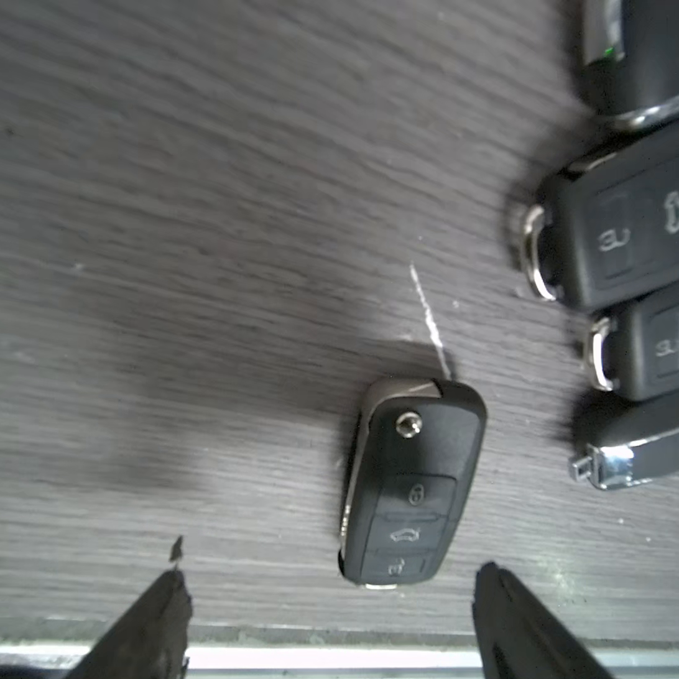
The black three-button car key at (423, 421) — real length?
5.9 cm

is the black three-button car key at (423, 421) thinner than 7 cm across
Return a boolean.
true

